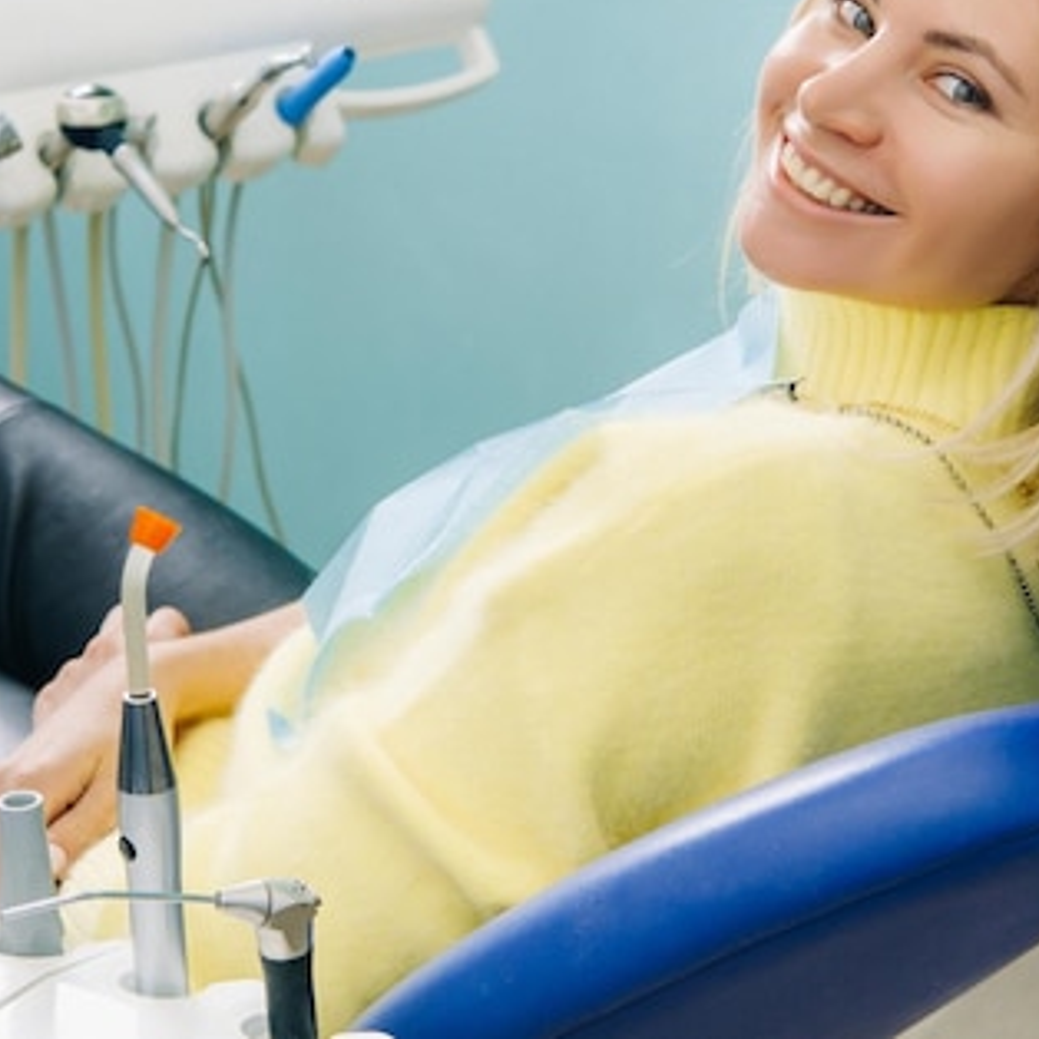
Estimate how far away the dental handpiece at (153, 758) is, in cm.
104.6
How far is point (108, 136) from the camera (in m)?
2.148
